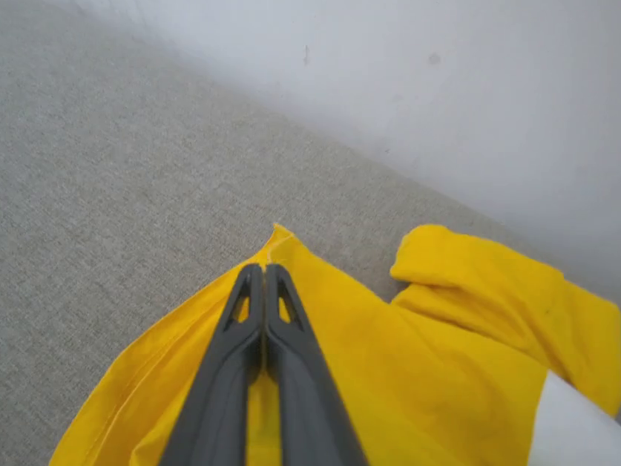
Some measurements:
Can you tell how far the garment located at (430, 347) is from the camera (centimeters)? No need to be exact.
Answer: 16 centimeters.
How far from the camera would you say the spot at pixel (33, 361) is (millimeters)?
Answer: 154 millimeters.
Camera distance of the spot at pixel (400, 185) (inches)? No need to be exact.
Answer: 12 inches.
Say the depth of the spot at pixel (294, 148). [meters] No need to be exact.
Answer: 0.30 meters.
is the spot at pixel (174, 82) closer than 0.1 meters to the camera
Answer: No.
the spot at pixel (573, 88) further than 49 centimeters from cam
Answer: No.
